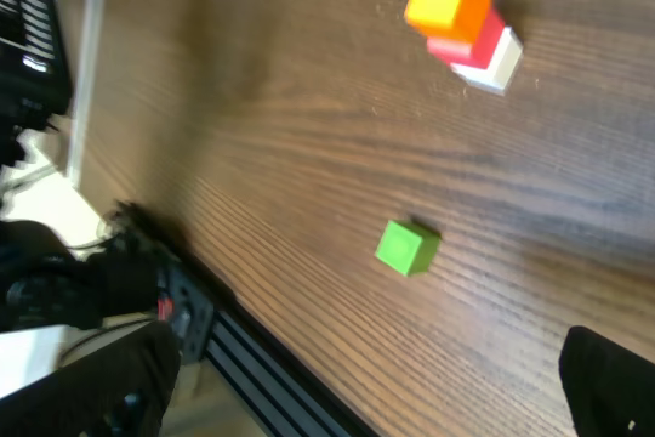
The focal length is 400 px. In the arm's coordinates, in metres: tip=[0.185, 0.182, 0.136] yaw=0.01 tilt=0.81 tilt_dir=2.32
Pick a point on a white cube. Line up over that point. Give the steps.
White cube: at (500, 63)
Going straight down, the gripper lands at: (525, 296)
Offset right in the image ≈ -0.007 m
Offset up in the image ≈ 0.125 m
Image right, in the arm's axes = (cos(yaw), sin(yaw)) = (cos(0.01), sin(0.01)) = (1.000, 0.010)
Image up, in the arm's axes = (-sin(yaw), cos(yaw)) = (-0.010, 1.000)
Move = offset right × image right + offset up × image up = -0.007 × (1.000, 0.010) + 0.125 × (-0.010, 1.000) = (-0.008, 0.125) m
New position = tip + move = (0.185, 0.182) + (-0.008, 0.125) = (0.177, 0.307) m
Distance to move = √((-0.008)² + 0.125²) = 0.125 m
Lined up already (within 0.02 m)? 0.125 ≥ 0.02, so no
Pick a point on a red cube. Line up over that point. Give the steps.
Red cube: at (459, 45)
Going straight down, the gripper lands at: (525, 296)
Offset right in the image ≈ -0.015 m
Offset up in the image ≈ 0.122 m
Image right, in the arm's axes = (cos(yaw), sin(yaw)) = (cos(0.01), sin(0.01)) = (1.000, 0.010)
Image up, in the arm's axes = (-sin(yaw), cos(yaw)) = (-0.010, 1.000)
Move = offset right × image right + offset up × image up = -0.015 × (1.000, 0.010) + 0.122 × (-0.010, 1.000) = (-0.016, 0.122) m
New position = tip + move = (0.185, 0.182) + (-0.016, 0.122) = (0.169, 0.304) m
Distance to move = √((-0.016)² + 0.122²) = 0.123 m
Lined up already (within 0.02 m)? 0.123 ≥ 0.02, so no
